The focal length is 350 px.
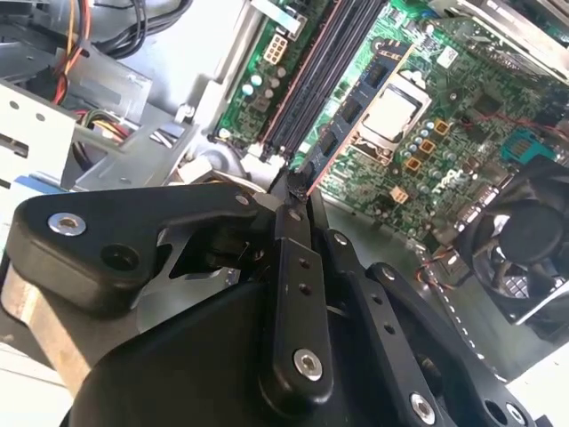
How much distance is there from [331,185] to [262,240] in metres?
0.218

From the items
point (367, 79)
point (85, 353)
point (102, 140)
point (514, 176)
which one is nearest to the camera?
point (85, 353)

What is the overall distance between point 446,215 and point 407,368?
11.90 inches

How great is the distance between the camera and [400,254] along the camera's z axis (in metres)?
0.330

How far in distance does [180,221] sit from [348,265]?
52mm

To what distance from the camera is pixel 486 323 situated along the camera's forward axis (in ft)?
0.853

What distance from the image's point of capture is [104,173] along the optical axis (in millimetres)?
185

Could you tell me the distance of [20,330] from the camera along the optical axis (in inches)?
2.89

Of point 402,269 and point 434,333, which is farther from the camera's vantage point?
point 402,269

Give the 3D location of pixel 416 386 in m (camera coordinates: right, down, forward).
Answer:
(0.026, 0.034, 0.068)

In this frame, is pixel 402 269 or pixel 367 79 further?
pixel 402 269

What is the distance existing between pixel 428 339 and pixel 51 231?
0.306ft

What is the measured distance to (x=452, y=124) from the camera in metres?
0.297

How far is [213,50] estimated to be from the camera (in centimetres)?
28.1

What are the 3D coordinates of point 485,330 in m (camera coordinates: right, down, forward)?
(0.150, 0.087, 0.258)

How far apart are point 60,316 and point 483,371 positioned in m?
0.095

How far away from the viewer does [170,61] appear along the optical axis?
285 millimetres

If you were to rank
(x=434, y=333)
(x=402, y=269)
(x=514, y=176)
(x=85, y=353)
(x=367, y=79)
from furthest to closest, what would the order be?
(x=402, y=269)
(x=514, y=176)
(x=367, y=79)
(x=434, y=333)
(x=85, y=353)

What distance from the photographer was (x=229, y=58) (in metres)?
0.282

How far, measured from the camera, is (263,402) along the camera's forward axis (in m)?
0.060

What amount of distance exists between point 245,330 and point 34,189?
132 mm

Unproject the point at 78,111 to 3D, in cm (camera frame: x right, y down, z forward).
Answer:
(-15.2, -7.5, 25.8)

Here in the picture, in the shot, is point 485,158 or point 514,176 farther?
point 485,158
